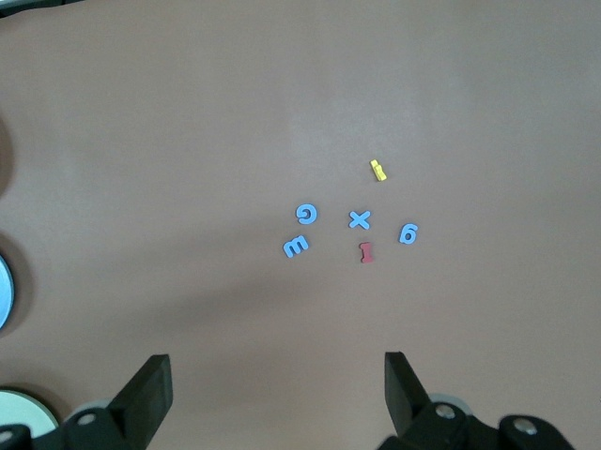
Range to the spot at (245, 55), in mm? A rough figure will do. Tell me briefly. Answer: I'd say 541 mm.
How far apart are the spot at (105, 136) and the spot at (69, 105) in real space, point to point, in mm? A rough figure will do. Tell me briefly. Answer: Approximately 70 mm.
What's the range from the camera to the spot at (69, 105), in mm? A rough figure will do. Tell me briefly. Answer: 547 mm.
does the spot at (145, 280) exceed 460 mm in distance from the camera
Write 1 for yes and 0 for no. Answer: 1
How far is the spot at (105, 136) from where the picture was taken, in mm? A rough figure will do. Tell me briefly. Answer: 554 mm, roughly.
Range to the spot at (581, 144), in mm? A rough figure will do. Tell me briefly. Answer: It's about 562 mm away.
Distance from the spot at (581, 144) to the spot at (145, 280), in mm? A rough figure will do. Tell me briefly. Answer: The distance is about 724 mm.
